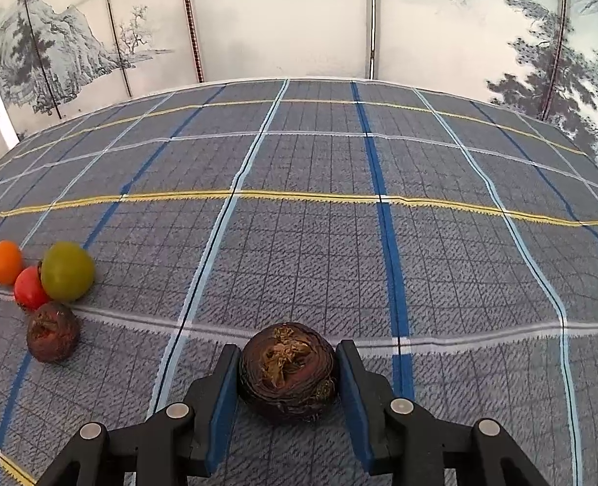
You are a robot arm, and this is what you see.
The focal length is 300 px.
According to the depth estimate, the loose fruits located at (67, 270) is 131 millimetres from the camera.
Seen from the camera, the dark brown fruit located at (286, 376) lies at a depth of 93 millimetres.
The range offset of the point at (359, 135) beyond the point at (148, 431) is 218 millimetres.
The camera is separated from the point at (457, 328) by 128 millimetres.
